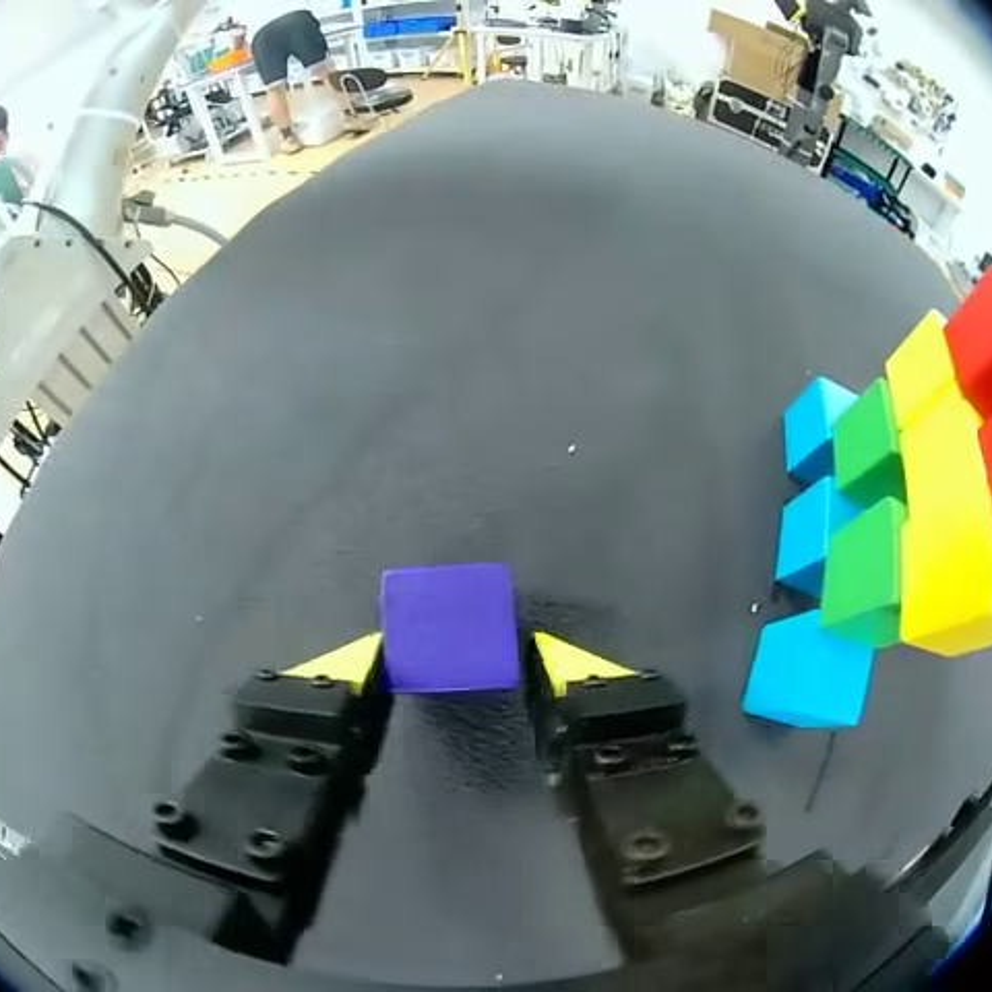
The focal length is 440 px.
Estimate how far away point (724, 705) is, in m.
0.106
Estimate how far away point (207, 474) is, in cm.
14.5
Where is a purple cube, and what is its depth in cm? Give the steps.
Location: (449, 614)
Endpoints: (382, 633), (516, 624)
Apparent span = √((516 − 382)² + (633 − 624)²) = 134 px
Actual span ≈ 2.8 cm
Depth = focal length × actual span ÷ apparent span = 440 × 2.8 ÷ 134 = 9.2 cm
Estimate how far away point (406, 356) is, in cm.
16.5
